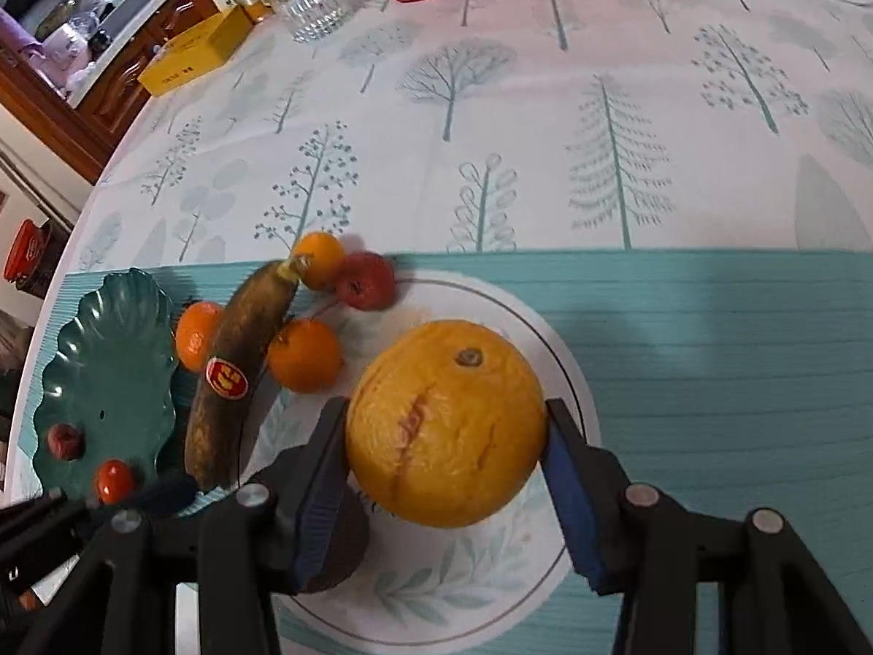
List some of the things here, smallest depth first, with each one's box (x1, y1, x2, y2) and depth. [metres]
brown banana: [185, 256, 307, 491]; 0.216 m
red apple: [335, 251, 396, 311]; 0.228 m
green scalloped plate: [33, 269, 177, 498]; 0.292 m
yellow box: [139, 7, 253, 95]; 0.468 m

